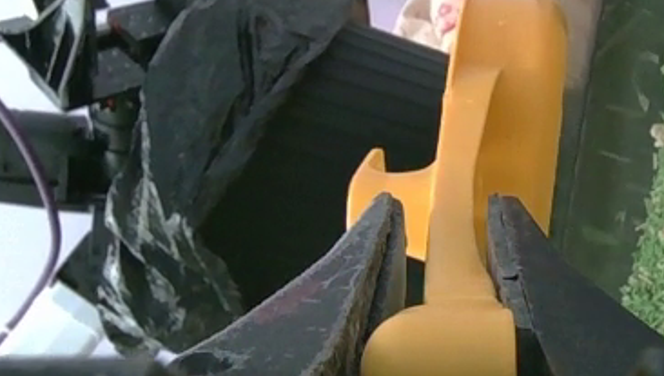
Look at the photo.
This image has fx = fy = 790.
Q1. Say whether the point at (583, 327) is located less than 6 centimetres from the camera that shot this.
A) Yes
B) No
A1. B

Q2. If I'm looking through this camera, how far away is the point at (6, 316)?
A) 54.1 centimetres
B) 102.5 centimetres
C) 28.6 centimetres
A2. B

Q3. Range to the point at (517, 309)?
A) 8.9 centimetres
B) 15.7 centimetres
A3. A

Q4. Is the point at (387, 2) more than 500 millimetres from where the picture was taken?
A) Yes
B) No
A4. A

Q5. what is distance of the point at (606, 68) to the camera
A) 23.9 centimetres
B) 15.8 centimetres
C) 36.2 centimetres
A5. C

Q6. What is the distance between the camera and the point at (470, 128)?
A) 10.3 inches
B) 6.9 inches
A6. B

